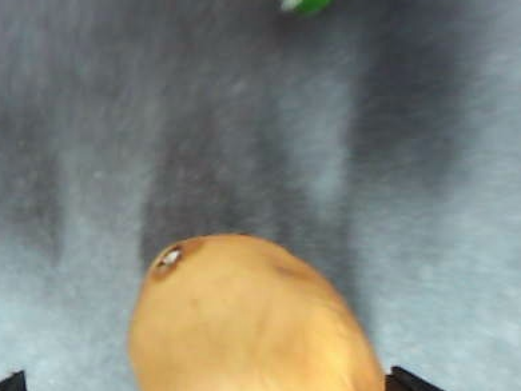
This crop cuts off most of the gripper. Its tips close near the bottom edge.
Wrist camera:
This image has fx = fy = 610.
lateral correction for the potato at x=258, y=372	Right.
